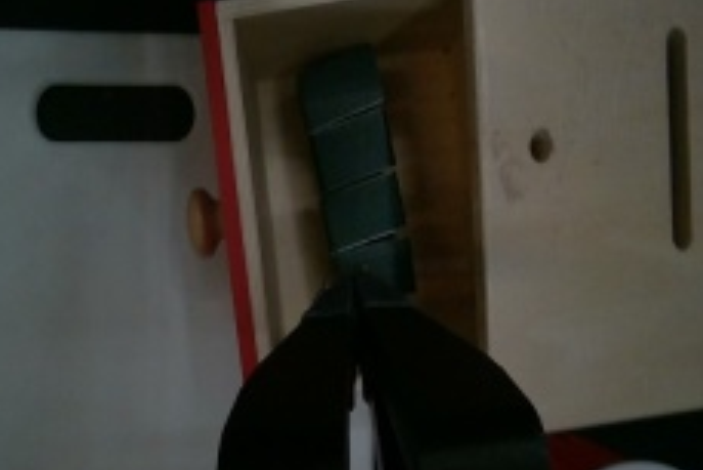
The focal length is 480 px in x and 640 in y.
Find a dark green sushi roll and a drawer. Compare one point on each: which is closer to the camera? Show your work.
Dark green sushi roll: pixel (357, 139), depth ≈ 22.8 cm
Drawer: pixel (443, 185), depth ≈ 27.5 cm
Compare the depths: 22.8 < 27.5
Closer to the camera: dark green sushi roll
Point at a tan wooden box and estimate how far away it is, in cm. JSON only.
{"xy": [594, 124], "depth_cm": 17.7}
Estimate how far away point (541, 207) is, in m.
0.175
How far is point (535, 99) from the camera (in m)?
0.174
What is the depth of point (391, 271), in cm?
23.0
